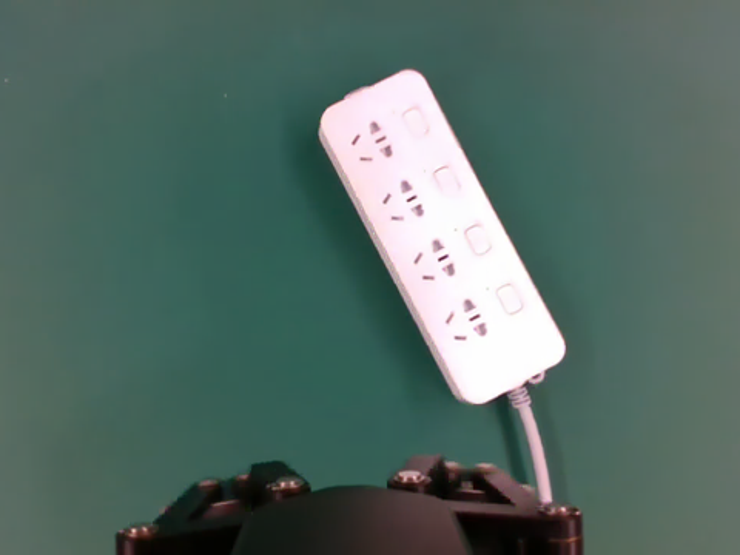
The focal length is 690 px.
Give the depth of the surface at (3, 528) relative to the camera. Roughly is fine. Answer: About 417 millimetres
Please tell me the depth of the surface at (91, 461) as seen from the camera. Roughly is fine. Answer: About 427 millimetres
Could you check if the surface at (43, 270) is closer to the camera than 200 millimetres? Answer: No
Camera-to-surface at (162, 91) range? Roughly is fine. Answer: About 454 millimetres
